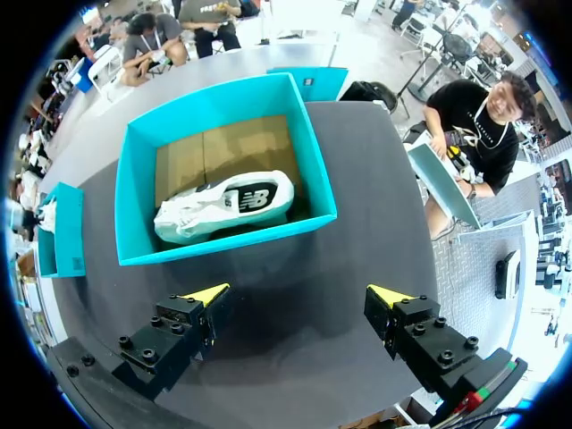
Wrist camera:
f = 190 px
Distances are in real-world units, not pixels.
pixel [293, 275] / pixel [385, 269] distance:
21 cm
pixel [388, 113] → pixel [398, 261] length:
44 cm
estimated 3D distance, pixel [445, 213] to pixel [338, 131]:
60 cm
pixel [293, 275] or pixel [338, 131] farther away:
pixel [338, 131]
